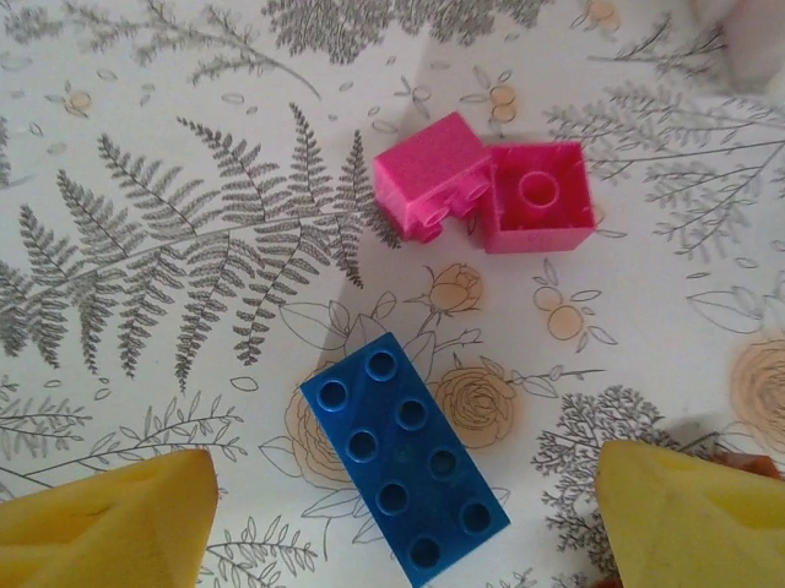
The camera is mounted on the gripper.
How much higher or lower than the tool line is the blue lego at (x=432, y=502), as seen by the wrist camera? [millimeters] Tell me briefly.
Around 36 millimeters down, I think.
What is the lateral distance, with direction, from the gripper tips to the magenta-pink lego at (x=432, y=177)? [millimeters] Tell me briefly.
9 millimeters right or so.
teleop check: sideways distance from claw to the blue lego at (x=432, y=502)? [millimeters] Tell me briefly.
It comes to 8 millimeters right.
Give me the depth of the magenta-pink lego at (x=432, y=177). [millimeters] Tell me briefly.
It's about 143 millimeters away.
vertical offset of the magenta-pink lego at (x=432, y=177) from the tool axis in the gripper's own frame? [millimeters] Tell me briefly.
It's 41 millimeters up.
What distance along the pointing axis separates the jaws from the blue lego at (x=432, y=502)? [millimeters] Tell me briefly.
The blue lego at (x=432, y=502): 23 millimeters.
